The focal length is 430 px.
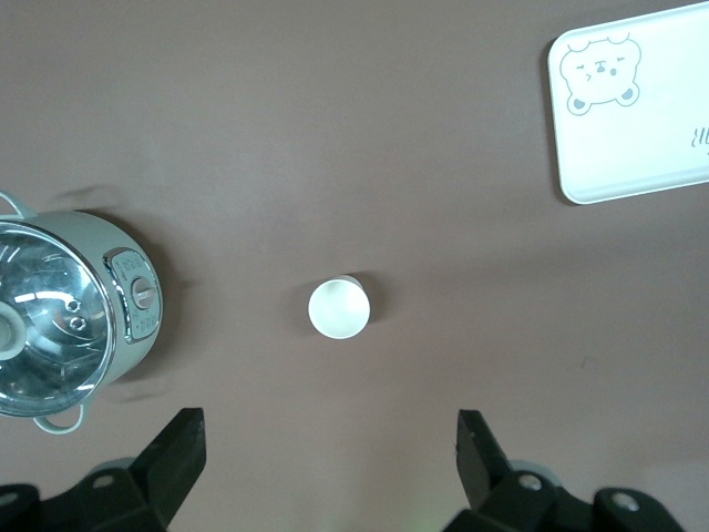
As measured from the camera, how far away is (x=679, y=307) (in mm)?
609

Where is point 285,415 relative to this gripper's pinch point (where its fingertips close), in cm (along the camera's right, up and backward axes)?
(-10.2, -16.0, -49.6)

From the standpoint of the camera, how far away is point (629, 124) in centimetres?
56.5

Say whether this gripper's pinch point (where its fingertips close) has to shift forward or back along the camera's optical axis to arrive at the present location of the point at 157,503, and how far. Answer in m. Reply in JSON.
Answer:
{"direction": "back", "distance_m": 0.047}

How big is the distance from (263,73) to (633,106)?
492 mm

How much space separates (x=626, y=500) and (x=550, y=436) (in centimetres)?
63.6

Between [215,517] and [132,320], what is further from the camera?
[215,517]

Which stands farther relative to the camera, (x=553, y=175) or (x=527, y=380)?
(x=527, y=380)

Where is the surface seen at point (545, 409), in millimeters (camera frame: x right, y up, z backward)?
(283, -209, -644)

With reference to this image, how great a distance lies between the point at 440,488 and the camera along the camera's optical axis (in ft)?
2.209

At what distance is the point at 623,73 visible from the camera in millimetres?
554

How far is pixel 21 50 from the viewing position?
1.888 feet

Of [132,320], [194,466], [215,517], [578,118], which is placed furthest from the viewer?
[215,517]

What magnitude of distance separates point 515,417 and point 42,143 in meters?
0.792

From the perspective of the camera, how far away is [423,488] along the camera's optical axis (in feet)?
2.212

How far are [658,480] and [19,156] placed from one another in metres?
1.062

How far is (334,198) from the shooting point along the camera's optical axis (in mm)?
599

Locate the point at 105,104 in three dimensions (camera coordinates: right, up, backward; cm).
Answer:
(-34.7, 22.8, -58.5)

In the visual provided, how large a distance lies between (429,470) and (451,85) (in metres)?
0.566

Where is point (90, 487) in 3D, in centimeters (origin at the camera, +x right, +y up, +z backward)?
(-6.4, -5.2, -10.2)

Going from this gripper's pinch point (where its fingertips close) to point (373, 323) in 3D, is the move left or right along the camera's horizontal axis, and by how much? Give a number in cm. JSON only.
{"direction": "right", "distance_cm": 3.3}

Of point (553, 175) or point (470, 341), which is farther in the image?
point (470, 341)

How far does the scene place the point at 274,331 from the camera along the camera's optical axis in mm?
636

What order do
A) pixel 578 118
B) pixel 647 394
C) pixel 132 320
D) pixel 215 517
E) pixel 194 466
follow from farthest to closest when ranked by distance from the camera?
1. pixel 215 517
2. pixel 647 394
3. pixel 578 118
4. pixel 132 320
5. pixel 194 466

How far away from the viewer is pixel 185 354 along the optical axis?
64.7 cm

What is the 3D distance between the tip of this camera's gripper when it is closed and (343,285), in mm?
376

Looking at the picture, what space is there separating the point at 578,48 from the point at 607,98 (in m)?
0.075
